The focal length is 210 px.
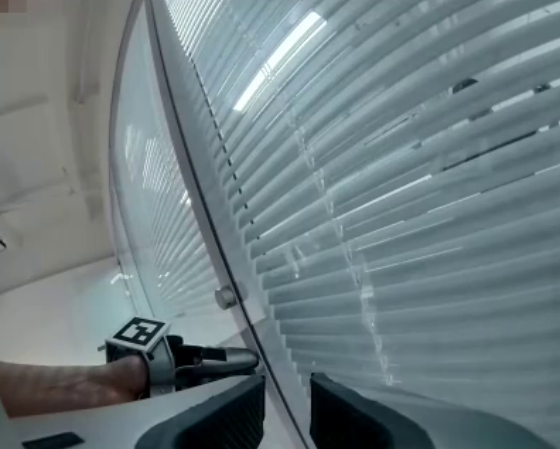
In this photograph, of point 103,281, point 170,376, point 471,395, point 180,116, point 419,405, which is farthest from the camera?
point 103,281

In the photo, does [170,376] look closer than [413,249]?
No

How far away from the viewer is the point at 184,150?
0.330 metres

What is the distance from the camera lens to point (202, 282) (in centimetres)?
42.8

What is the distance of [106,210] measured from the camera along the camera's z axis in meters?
2.183

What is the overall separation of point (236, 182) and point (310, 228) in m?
0.131

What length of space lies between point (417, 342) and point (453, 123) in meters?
0.171

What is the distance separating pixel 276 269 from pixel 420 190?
18.5 cm

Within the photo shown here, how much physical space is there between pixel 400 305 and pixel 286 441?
0.358 meters

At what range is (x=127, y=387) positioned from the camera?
15.5 centimetres

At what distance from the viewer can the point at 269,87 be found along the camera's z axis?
0.229 metres

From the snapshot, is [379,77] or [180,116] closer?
[379,77]

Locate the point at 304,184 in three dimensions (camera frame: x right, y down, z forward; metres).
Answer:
(0.025, -0.040, 0.217)

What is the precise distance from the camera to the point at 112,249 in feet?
10.501

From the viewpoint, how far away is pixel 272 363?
263mm

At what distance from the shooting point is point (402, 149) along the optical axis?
0.145m

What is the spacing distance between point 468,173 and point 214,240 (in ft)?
0.965

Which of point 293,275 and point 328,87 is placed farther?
point 293,275

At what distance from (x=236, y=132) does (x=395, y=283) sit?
257mm

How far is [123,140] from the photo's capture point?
3.099 feet

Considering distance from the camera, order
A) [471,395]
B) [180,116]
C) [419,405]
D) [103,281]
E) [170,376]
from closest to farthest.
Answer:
1. [471,395]
2. [419,405]
3. [170,376]
4. [180,116]
5. [103,281]

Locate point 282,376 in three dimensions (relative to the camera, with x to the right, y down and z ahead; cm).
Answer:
(0.1, 21.8, 26.0)

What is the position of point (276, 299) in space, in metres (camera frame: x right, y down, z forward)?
(-0.005, 0.100, 0.273)
